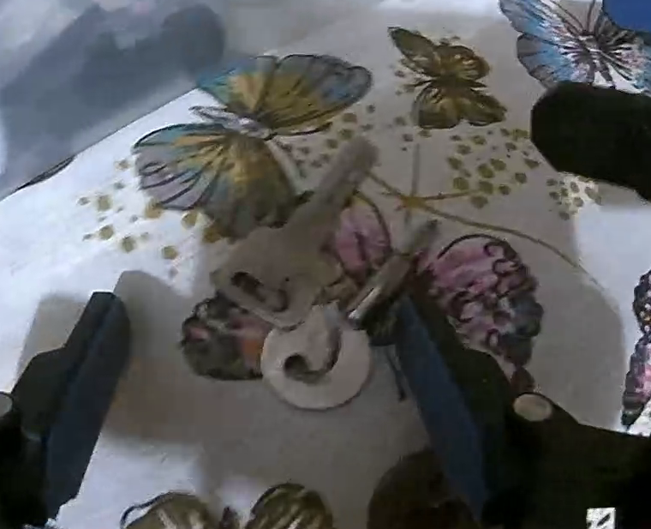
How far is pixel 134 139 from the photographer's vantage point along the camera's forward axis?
0.137m

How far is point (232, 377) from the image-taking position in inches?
4.64

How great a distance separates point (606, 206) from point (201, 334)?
0.127m

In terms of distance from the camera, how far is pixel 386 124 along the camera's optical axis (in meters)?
0.153

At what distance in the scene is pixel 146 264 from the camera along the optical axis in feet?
0.412

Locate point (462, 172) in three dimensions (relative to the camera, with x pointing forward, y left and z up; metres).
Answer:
(0.149, -0.041, 0.026)

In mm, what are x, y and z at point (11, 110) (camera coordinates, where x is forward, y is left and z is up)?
(103, 73, 34)

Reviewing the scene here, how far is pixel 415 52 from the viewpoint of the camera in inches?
6.59

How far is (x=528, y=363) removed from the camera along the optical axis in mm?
128

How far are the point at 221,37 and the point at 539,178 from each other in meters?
0.105

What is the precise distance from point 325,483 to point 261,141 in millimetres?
92

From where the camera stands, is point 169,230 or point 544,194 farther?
point 544,194

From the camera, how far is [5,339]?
11.1cm

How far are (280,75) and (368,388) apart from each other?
0.096m

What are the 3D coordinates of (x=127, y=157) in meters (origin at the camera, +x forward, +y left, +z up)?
(0.134, 0.054, 0.028)

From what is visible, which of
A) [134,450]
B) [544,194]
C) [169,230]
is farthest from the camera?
[544,194]

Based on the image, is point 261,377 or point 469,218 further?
point 469,218

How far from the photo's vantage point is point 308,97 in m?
0.152

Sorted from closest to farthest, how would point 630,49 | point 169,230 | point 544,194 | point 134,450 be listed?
point 134,450, point 169,230, point 544,194, point 630,49

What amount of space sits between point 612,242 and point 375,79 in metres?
0.092

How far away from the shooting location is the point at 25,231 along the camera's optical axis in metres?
0.122

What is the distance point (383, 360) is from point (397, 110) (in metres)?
0.077

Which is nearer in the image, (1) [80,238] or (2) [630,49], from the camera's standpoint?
(1) [80,238]
